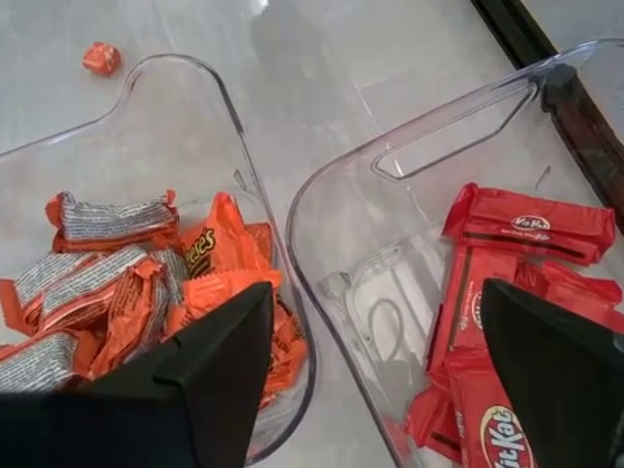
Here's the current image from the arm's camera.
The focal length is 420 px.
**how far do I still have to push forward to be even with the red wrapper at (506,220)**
119 millimeters

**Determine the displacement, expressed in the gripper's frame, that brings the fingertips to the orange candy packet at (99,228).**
147 millimeters to the left, 24 millimeters down, 126 millimeters forward

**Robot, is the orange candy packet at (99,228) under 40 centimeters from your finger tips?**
yes

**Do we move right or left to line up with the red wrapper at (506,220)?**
right

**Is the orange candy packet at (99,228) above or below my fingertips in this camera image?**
above

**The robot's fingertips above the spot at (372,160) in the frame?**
no

